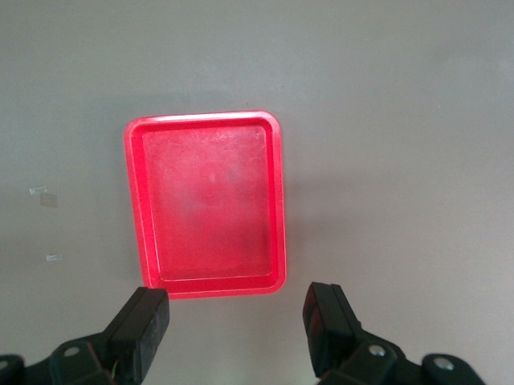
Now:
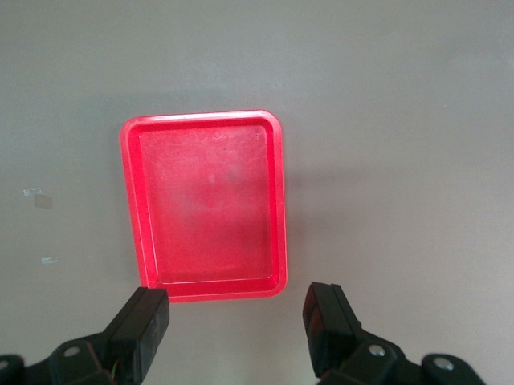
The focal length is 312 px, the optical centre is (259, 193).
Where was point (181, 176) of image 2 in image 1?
[183, 175]
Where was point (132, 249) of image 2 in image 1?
[134, 246]
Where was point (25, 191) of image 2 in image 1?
[31, 190]
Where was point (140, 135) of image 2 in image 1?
[144, 136]
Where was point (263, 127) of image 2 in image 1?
[262, 128]
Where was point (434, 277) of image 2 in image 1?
[431, 275]
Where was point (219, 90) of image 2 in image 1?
[220, 91]
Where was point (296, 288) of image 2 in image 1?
[295, 285]
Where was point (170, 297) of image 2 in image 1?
[172, 294]
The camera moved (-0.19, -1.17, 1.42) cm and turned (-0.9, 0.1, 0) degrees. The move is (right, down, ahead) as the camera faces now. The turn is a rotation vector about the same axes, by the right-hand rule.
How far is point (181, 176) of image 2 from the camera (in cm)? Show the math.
In image 1: (183, 175)
Lens distortion: small
Corrected for the turn = (183, 175) rotated by (0.9, -0.1, 0) degrees = (182, 170)
Disparity in y = 170 - 176 = -6 px, too small to triangulate
Estimated depth ~ 54.9 cm
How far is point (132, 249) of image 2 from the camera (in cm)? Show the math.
In image 1: (134, 246)
Lens distortion: small
Corrected for the turn = (134, 246) rotated by (0.9, -0.1, 0) degrees = (134, 241)
Disparity in y = 241 - 249 = -8 px, too small to triangulate
Estimated depth ~ 57.6 cm
